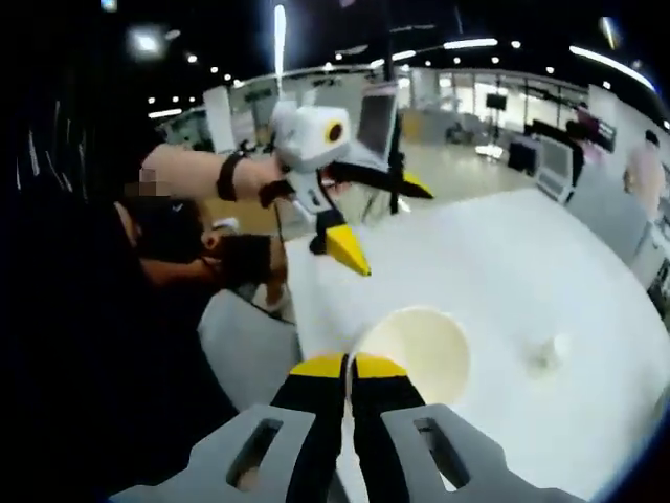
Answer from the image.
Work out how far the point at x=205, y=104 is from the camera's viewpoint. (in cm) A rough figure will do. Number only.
346
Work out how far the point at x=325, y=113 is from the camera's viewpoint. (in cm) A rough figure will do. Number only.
19
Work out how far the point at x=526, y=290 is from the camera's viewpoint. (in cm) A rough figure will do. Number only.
38
